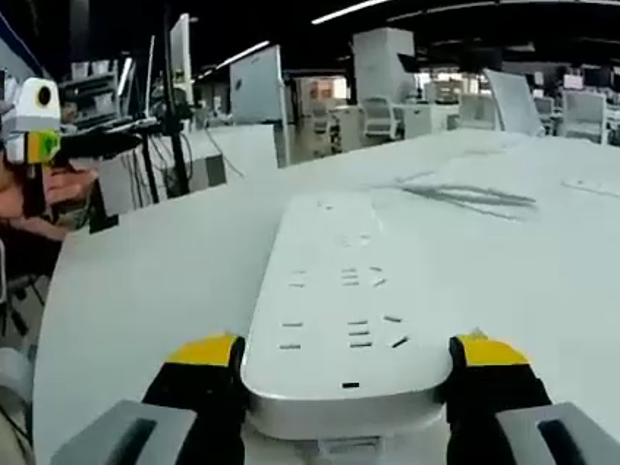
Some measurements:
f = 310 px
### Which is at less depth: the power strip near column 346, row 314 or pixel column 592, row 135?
power strip near column 346, row 314

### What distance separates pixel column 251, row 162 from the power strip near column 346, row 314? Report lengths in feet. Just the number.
6.5

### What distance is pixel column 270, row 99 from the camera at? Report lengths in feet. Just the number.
7.5

